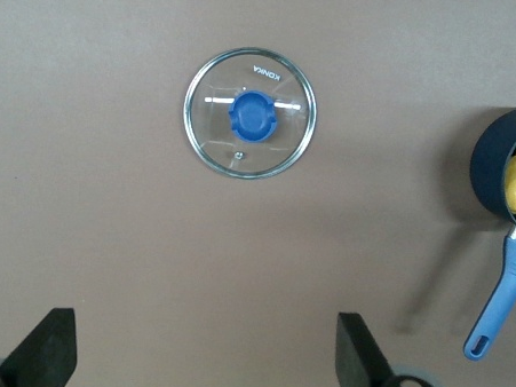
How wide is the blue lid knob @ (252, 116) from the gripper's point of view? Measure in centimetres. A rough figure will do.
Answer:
5 centimetres
